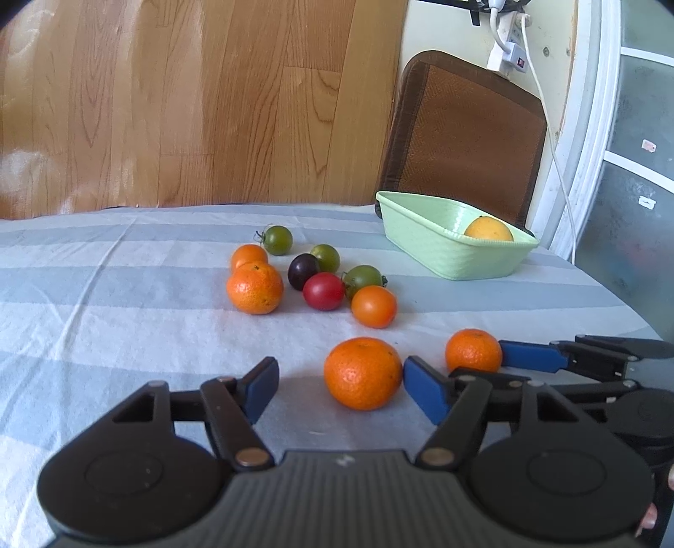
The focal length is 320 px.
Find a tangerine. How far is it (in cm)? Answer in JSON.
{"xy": [362, 373], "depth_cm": 14.6}
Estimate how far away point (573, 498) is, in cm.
3.7
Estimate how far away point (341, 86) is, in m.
0.406
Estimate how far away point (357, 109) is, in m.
0.432
